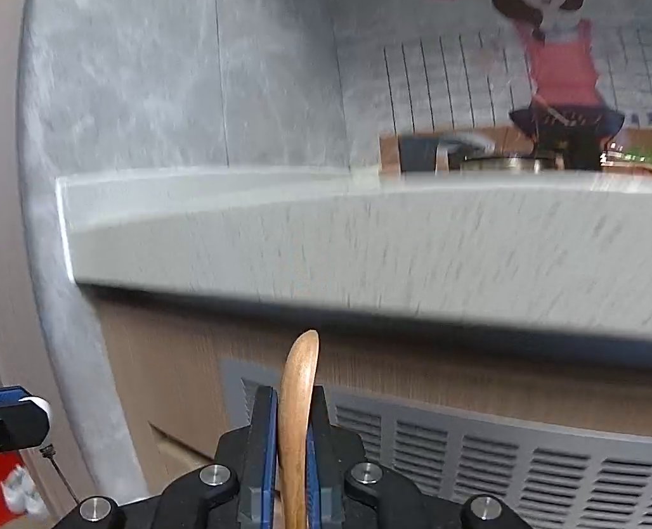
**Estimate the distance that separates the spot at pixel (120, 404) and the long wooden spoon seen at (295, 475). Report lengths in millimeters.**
391

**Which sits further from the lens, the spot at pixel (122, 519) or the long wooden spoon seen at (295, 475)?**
long wooden spoon seen at (295, 475)

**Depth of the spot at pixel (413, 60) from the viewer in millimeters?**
701

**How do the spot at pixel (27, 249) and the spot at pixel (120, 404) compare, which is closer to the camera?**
spot at pixel (27, 249)

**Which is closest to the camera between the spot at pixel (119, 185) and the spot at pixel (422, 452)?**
spot at pixel (422, 452)

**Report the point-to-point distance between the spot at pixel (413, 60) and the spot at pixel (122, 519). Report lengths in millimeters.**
824

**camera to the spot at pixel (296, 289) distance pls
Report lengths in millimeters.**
185

